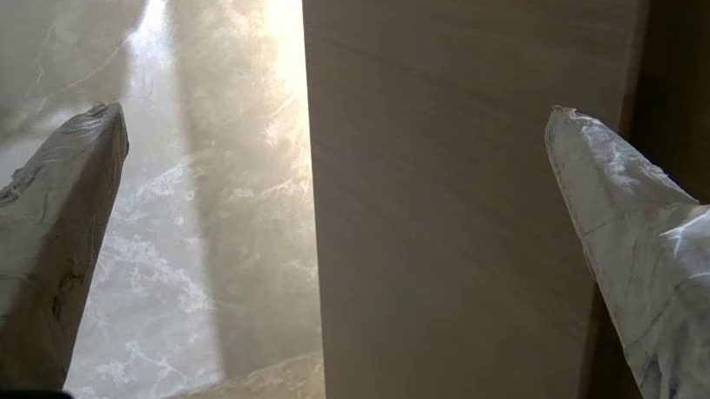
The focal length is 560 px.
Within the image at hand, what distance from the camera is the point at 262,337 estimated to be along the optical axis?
75.8 centimetres

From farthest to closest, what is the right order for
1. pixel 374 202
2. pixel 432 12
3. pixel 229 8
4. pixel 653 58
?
1. pixel 229 8
2. pixel 374 202
3. pixel 432 12
4. pixel 653 58

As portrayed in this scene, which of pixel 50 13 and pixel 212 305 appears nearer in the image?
pixel 50 13

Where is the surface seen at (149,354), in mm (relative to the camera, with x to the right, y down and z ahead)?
(-258, 193, 690)

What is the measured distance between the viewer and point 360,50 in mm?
329

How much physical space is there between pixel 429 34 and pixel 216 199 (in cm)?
43.8

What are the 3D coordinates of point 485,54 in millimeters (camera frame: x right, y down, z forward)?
(54, -61, 235)

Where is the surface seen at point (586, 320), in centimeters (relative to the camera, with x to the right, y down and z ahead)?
(8.4, 4.4, 21.8)

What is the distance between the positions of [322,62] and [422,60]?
0.401ft

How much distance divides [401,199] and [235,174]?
364mm

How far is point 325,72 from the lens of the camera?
379 millimetres

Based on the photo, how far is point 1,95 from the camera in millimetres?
496

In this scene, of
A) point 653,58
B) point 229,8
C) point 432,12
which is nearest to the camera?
point 653,58

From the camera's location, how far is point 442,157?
27.8cm

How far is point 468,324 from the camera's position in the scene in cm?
29.2

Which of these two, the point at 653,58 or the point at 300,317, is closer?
the point at 653,58

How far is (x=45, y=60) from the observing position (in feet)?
1.644

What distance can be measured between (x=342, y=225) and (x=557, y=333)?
0.203m

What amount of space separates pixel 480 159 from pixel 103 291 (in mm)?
528

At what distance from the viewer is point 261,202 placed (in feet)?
2.217

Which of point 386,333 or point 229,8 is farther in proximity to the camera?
point 229,8

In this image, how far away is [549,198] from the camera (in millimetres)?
219

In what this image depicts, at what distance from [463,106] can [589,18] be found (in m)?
0.076
